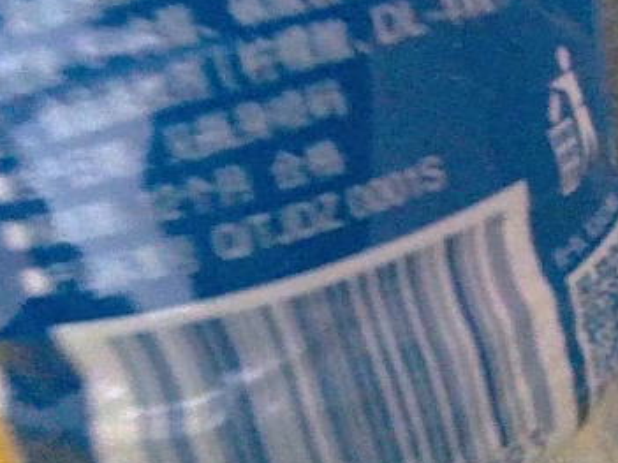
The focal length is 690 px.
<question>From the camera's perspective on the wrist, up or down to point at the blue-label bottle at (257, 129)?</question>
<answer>up</answer>
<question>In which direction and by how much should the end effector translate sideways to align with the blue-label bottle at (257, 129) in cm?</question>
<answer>left: 0.9 centimetres</answer>
